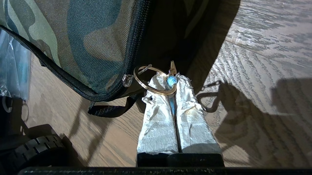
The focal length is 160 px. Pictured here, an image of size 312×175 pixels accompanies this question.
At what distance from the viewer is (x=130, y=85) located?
0.14 m

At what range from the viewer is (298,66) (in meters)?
0.20

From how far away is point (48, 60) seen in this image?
199 millimetres

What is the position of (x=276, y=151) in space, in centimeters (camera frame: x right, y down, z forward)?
(16.5, 8.7, 21.4)

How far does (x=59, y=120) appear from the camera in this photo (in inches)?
19.85

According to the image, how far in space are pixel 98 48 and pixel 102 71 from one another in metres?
0.02

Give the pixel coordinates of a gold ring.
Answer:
(153, 85)

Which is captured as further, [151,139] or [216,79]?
[216,79]

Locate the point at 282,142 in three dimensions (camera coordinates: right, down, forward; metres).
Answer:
(0.170, 0.072, 0.209)

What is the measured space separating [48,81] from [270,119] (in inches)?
23.86

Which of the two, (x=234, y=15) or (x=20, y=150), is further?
(x=20, y=150)

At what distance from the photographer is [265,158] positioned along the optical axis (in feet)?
0.73

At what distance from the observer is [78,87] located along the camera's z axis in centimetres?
16.9

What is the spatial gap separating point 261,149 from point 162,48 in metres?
0.20

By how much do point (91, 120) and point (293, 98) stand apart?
415 mm

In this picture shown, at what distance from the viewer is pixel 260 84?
0.22 metres

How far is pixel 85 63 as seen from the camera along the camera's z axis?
15.7 cm

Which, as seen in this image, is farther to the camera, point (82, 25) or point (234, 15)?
point (234, 15)
